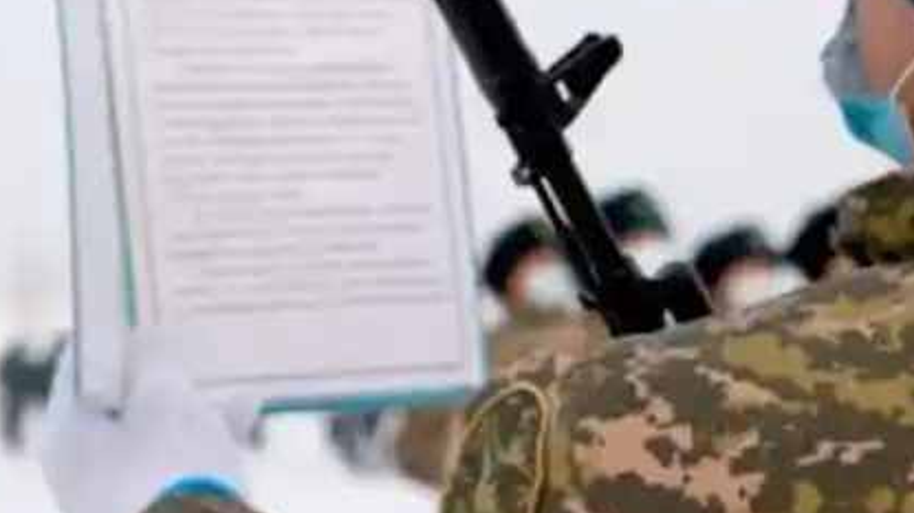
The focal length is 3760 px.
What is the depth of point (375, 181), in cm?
198.4
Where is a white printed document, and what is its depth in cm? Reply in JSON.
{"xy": [260, 113], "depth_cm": 192.1}
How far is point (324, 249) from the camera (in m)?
1.932
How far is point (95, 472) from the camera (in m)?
1.691
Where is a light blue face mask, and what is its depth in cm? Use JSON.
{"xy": [862, 97], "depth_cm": 155.3}
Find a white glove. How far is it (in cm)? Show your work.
Pixel: (135, 441)
Edges: (49, 481), (249, 404)
Size in pixels = sqrt((249 - 49)^2 + (481 - 404)^2) = 214 px
True size: about 9.8 cm
Distance = focal length * true size / size in pixels = 3760 * 9.8 / 214 = 172.2 cm
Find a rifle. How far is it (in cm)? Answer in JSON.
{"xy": [542, 137], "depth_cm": 182.6}
